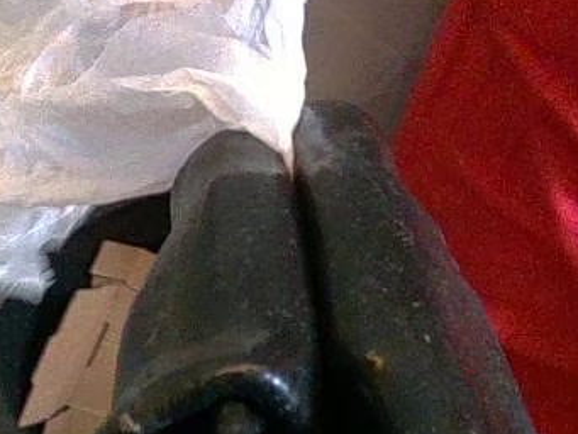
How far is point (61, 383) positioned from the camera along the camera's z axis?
19.96 inches

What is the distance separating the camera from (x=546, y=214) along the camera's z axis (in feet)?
1.19

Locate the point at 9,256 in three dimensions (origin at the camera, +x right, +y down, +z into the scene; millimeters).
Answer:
(-49, 7, 118)

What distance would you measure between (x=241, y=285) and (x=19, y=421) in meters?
0.49

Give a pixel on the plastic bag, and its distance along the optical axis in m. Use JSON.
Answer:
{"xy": [92, 97], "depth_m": 0.103}

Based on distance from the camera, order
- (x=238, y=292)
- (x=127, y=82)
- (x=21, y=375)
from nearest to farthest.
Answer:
(x=238, y=292)
(x=127, y=82)
(x=21, y=375)

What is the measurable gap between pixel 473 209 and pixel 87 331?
29.5 cm

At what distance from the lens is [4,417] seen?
475mm

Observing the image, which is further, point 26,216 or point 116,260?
point 116,260

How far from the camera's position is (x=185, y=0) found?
0.10 metres

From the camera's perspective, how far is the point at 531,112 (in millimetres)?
322

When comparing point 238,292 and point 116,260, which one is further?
point 116,260

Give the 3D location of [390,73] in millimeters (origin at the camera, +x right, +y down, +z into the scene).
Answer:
(68, -97, 460)

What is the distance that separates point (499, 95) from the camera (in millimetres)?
329

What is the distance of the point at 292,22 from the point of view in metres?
0.09

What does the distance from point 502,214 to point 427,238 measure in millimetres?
323

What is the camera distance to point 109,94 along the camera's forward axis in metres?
0.10
